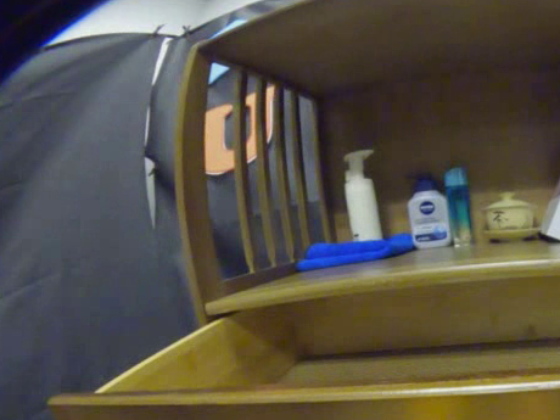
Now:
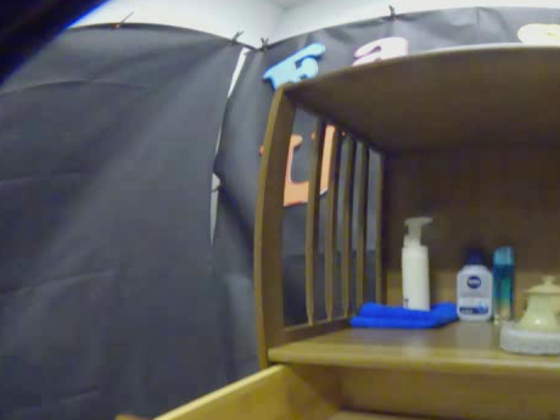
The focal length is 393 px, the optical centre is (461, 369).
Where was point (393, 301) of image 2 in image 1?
[342, 238]
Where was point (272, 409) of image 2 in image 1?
[219, 365]
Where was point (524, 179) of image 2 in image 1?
[464, 103]
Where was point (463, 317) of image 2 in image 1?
[420, 244]
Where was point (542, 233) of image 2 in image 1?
[494, 155]
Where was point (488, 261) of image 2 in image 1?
[440, 185]
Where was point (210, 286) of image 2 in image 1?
[159, 269]
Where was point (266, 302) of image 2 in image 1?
[196, 255]
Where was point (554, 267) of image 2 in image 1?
[511, 185]
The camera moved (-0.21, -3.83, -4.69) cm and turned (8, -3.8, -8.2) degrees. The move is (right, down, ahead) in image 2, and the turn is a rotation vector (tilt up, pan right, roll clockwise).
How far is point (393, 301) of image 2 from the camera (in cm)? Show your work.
Same point in image 1: (342, 238)
Lens distortion: too large to triangulate
Estimated depth ≈ 71.7 cm
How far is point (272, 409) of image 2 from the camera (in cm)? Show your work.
Same point in image 1: (219, 365)
Lens distortion: too large to triangulate
Estimated depth ≈ 37.7 cm
